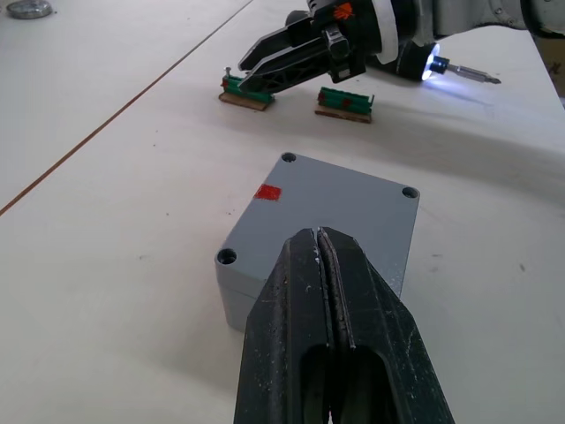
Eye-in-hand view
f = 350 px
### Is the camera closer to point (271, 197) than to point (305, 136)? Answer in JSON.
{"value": true}

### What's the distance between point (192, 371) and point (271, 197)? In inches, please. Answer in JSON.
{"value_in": 3.4}

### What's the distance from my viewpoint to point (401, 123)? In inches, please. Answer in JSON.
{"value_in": 12.1}

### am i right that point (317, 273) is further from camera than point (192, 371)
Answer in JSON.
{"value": false}

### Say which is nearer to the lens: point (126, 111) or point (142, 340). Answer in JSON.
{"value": "point (142, 340)"}

